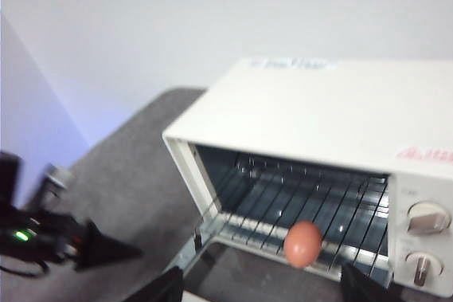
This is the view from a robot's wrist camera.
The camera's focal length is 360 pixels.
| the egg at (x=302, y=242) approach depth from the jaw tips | 10.6 inches |
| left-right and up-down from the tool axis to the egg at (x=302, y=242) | Right 1.9 inches, down 5.5 inches |
